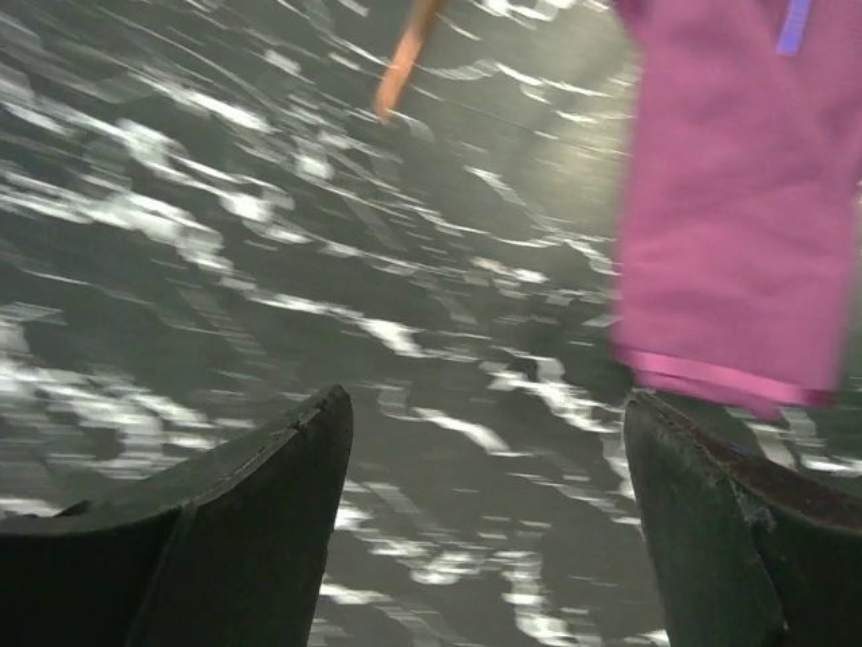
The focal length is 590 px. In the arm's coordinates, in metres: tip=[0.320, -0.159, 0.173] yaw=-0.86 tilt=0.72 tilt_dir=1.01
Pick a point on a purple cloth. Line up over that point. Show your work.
Purple cloth: at (760, 121)
Spot straight below the gripper: (566, 305)
Offset right in the image ≈ 0.081 m
Offset up in the image ≈ 0.083 m
Image right, in the arm's axes = (cos(yaw), sin(yaw)) = (cos(-0.86), sin(-0.86)) = (0.652, -0.758)
Image up, in the arm's axes = (-sin(yaw), cos(yaw)) = (0.758, 0.652)
Move = offset right × image right + offset up × image up = 0.081 × (0.652, -0.758) + 0.083 × (0.758, 0.652) = (0.116, -0.007) m
New position = tip + move = (0.320, -0.159) + (0.116, -0.007) = (0.436, -0.166) m
Distance to move = √(0.116² + (-0.007)²) = 0.116 m
Lined up before moving (within 0.02 m)? 0.116 ≥ 0.02, so no
